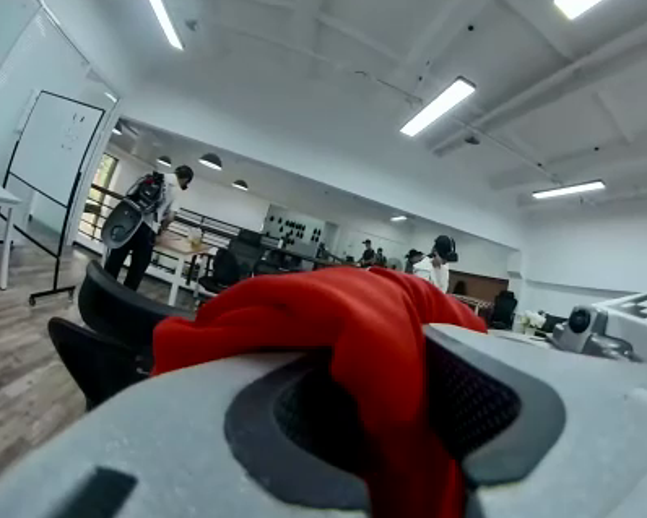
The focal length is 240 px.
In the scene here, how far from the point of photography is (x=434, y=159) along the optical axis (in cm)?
413.4

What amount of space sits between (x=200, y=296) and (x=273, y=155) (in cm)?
242.0

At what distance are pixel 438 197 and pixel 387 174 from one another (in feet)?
3.71

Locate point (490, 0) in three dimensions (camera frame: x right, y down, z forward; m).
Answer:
(1.438, -2.441, 1.145)

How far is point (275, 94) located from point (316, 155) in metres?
1.29

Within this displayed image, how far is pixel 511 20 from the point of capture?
1.21 m

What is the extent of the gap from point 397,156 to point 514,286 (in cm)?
426.0

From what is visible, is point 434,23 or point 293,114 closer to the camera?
point 434,23

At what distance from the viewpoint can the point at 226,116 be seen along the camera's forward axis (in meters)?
3.63

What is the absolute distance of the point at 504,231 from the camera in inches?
176.82

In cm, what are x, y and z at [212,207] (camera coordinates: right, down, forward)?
(-320.9, -137.0, 694.1)

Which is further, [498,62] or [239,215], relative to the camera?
[239,215]

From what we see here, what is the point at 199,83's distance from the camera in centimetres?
348.7

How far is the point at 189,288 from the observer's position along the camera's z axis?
3.84 metres

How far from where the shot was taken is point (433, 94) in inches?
110.19

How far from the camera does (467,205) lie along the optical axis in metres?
4.33

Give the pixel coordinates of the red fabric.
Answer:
(376, 364)

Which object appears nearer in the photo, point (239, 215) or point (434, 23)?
point (434, 23)
